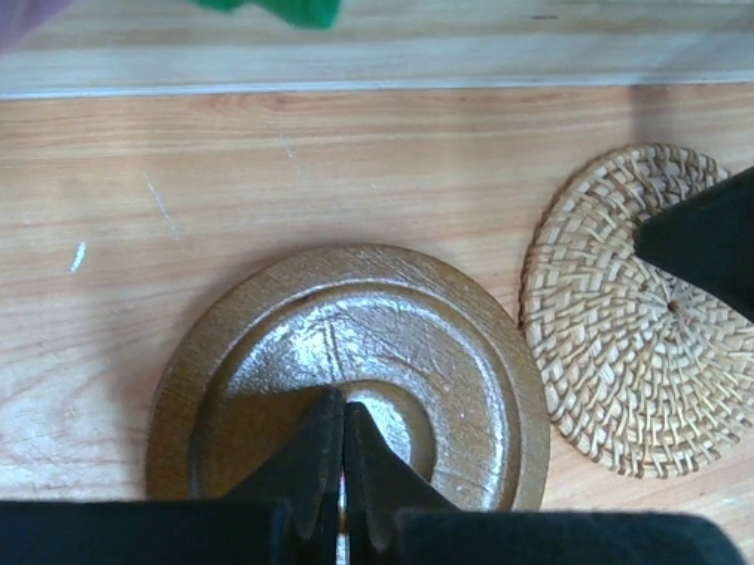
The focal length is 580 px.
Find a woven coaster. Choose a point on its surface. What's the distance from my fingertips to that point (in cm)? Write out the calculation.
Where the fingertips would meet: pixel (342, 412), depth ~ 14.9 cm
Woven coaster: pixel (658, 375), depth ~ 18.3 cm
Forward = object depth - fingertip depth = 18.3 - 14.9 = 3.4 cm
Right of the fingertips ~ 10.0 cm
Down from the fingertips ~ -0.7 cm
Distance = sqrt(forward**2 + right**2 + down**2) = sqrt(3.4**2 + 10.0**2 + (-0.7)**2) = 10.6 cm
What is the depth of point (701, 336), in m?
0.189
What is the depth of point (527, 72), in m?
0.157
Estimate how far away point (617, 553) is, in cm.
3.2
